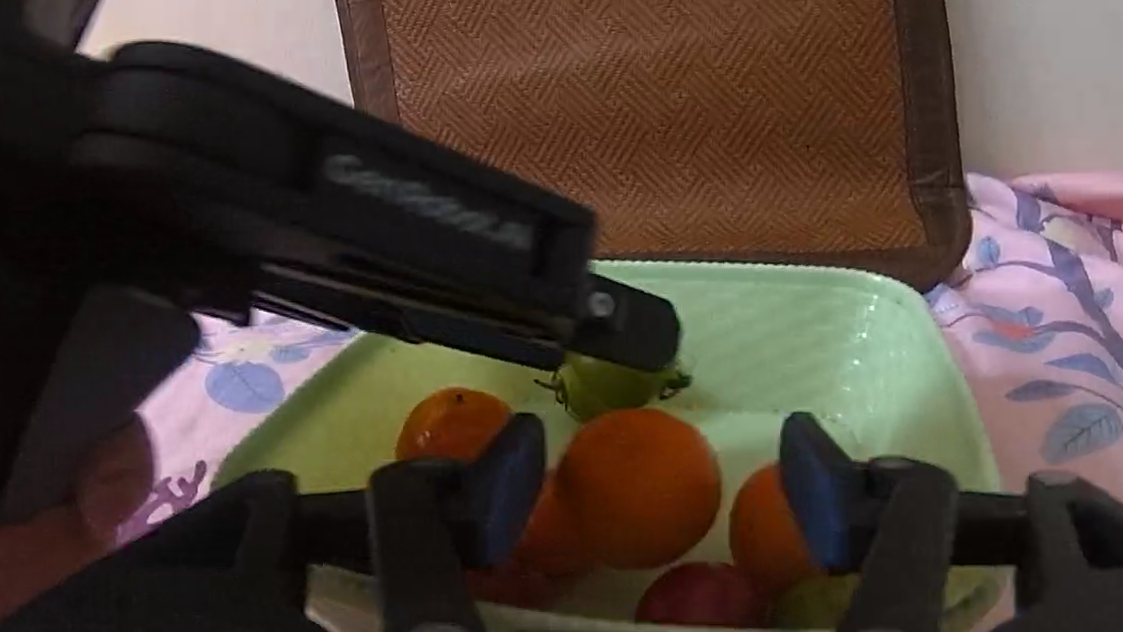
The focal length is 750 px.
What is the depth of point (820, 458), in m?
0.107
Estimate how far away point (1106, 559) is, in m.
0.069
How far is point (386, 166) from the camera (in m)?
0.108
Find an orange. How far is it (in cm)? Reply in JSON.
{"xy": [639, 476], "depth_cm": 15.9}
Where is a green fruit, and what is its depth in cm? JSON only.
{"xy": [589, 385], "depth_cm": 24.0}
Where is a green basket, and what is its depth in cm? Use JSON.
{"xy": [851, 349], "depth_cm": 23.8}
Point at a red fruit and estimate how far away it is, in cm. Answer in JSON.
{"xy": [689, 593], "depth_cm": 14.1}
